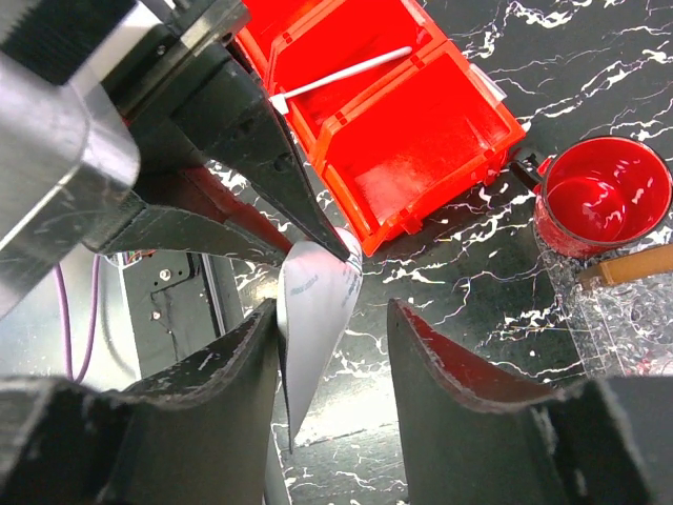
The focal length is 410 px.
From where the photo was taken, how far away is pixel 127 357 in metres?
0.542

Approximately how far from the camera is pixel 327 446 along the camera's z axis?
1.443ft

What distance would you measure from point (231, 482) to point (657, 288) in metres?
0.347

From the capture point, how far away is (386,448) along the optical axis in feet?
1.378

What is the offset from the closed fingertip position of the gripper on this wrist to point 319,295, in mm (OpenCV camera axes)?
(-6, -5, 4)

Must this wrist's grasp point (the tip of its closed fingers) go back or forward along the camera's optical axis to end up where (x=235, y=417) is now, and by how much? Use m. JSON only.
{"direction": "back", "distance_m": 0.079}

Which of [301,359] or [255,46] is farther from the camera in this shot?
[255,46]

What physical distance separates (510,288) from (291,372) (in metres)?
0.331

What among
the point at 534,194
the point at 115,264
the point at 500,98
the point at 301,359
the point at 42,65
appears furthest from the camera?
the point at 115,264

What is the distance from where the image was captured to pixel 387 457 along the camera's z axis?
1.372ft

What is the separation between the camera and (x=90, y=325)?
0.560m

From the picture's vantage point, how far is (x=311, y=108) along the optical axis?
49.5 cm

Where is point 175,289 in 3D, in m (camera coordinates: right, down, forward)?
(-0.214, 0.042, 0.530)

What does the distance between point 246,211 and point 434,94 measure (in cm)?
31.8

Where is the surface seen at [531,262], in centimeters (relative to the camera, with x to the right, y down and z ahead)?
(18.8, 0.5, 40.3)

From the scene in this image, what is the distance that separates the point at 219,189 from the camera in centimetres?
18.2

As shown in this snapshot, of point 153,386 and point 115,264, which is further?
point 115,264

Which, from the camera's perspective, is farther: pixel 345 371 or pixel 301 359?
pixel 345 371

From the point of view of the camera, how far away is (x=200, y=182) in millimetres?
168

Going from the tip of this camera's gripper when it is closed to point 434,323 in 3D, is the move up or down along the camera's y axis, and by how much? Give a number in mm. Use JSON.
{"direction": "down", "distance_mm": 49}

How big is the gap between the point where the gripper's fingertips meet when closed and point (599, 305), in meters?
0.266

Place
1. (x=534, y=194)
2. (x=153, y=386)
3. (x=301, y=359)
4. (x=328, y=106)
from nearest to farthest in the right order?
1. (x=153, y=386)
2. (x=301, y=359)
3. (x=534, y=194)
4. (x=328, y=106)

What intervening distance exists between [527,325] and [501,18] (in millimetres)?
335

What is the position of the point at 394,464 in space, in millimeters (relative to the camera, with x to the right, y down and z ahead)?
(55, 210, 415)

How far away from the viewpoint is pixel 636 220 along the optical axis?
339 mm

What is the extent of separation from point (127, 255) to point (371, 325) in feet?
1.179

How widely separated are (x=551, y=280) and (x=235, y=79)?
37.7cm
